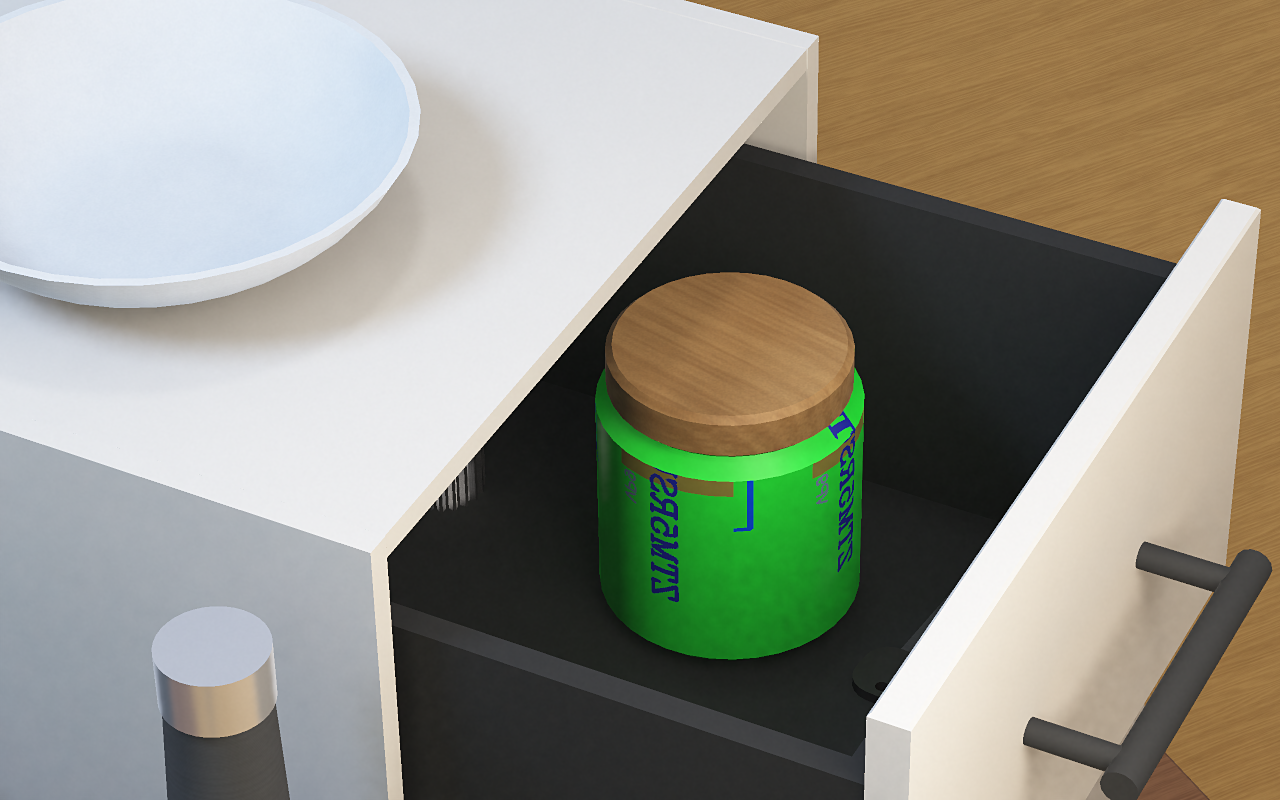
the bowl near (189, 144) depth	115.9 centimeters
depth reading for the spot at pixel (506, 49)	120.3 centimeters
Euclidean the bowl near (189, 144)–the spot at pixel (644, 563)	18.1 centimeters
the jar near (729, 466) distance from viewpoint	115.4 centimeters
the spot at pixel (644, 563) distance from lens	118.5 centimeters
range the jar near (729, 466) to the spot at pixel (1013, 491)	12.7 centimeters
